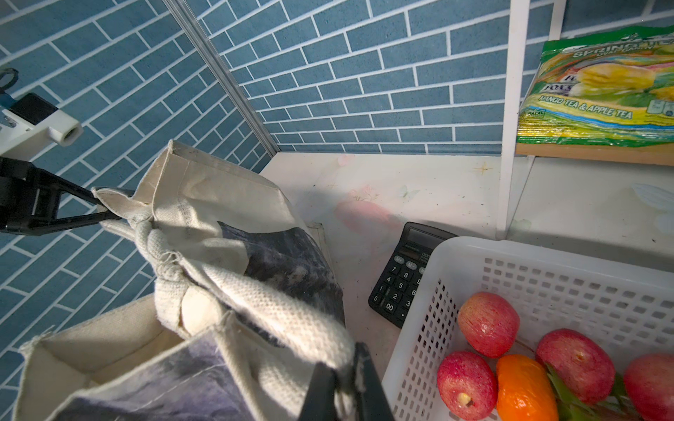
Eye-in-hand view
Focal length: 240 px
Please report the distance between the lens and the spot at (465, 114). 463 millimeters
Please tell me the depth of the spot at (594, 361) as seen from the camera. 212 millimeters
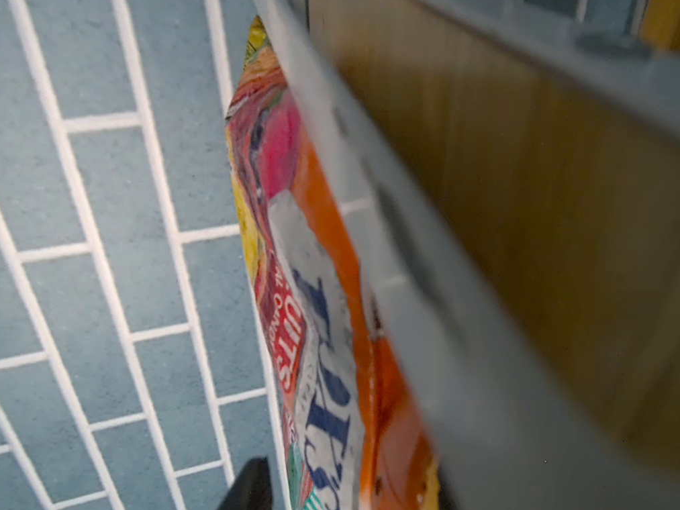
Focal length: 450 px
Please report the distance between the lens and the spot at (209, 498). 383 millimeters
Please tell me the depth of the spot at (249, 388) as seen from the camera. 336 millimeters
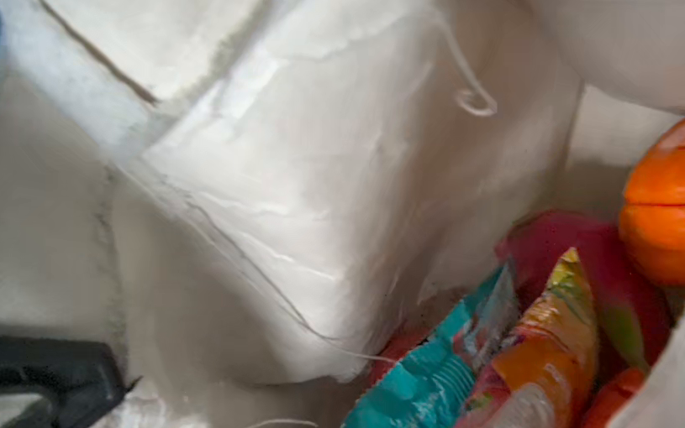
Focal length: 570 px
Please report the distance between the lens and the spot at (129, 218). 155 millimeters
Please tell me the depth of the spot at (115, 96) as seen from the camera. 139 millimeters
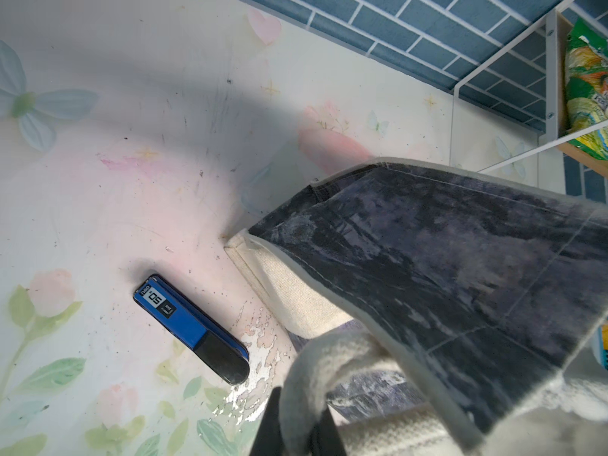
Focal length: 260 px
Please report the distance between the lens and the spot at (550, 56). 408 millimeters
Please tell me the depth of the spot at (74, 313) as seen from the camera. 261 millimeters
